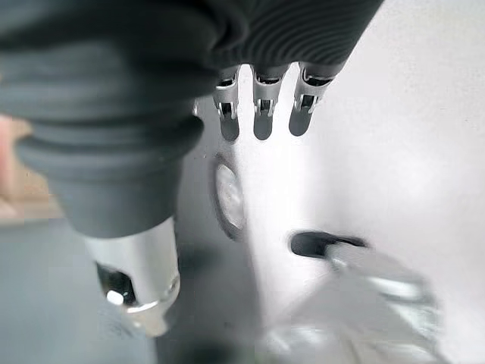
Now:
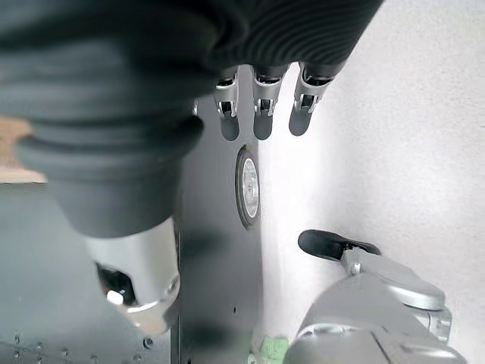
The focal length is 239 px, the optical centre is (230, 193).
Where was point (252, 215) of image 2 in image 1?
[237, 225]
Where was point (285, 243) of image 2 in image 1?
[276, 247]
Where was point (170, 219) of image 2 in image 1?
on the gripper
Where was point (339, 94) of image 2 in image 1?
hidden
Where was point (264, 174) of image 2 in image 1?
[246, 183]
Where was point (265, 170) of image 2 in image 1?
[246, 179]
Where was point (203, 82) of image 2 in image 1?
on the gripper
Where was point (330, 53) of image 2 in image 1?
on the gripper
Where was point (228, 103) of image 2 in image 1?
on the gripper
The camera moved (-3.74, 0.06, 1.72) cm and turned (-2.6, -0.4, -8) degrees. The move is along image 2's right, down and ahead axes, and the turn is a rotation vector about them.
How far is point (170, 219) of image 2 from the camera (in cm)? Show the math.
Same point in image 1: it moves with the camera, so can't triangulate
Depth by eye ≈ 8.2 cm
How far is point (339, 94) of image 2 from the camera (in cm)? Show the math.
Same point in image 1: hidden, so can't triangulate
Depth by eye ≈ 59.7 cm
